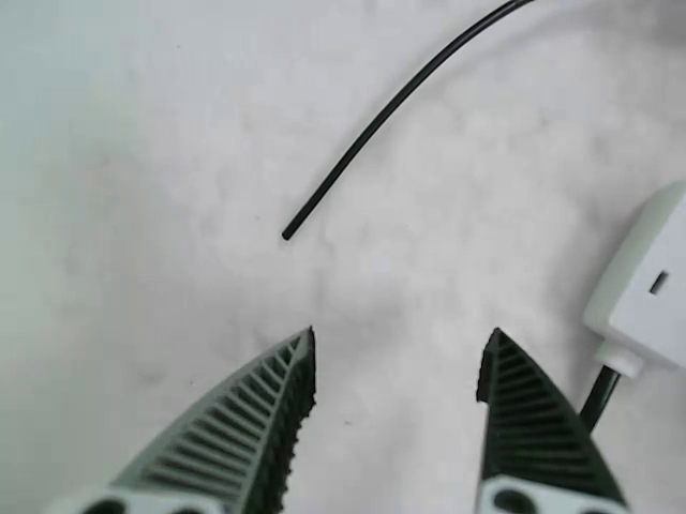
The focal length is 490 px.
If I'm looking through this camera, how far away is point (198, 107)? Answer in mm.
Approx. 162 millimeters.

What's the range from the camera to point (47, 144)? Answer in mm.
Approx. 171 millimeters.

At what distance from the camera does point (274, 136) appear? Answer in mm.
Approx. 157 millimeters.

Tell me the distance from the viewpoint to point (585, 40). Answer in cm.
Approx. 14.2 centimeters.

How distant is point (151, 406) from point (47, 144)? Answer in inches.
Approx. 3.8 inches.

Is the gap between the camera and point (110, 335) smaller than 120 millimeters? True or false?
False.

